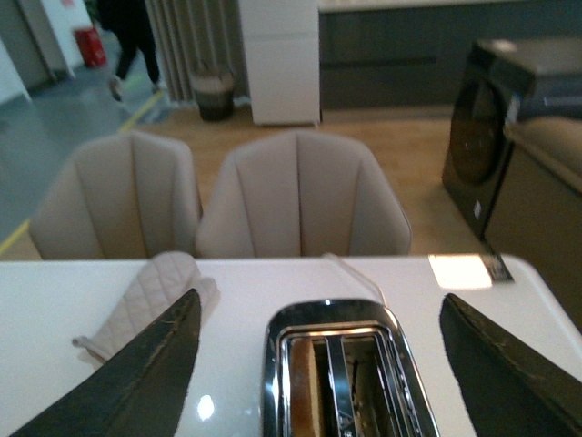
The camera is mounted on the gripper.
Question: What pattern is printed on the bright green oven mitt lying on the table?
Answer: The mitt is beige, not green, with a quilted pattern.

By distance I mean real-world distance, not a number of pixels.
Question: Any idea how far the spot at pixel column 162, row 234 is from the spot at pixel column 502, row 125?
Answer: 60.1 inches

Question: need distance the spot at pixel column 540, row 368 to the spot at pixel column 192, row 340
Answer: 3.0 inches

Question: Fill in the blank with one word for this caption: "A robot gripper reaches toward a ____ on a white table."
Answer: Toaster

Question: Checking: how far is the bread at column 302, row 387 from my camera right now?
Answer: 13.5 inches

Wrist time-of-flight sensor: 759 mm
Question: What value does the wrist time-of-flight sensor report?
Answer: 759 mm

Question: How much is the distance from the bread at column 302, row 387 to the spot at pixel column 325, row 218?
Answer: 23.0 inches

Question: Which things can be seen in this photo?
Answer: A toaster with bread in it, an oven mitt, a white table, two padded chairs, a bin, a black appliance with a round door, a person's legs and two dark gripper fingers are in view.

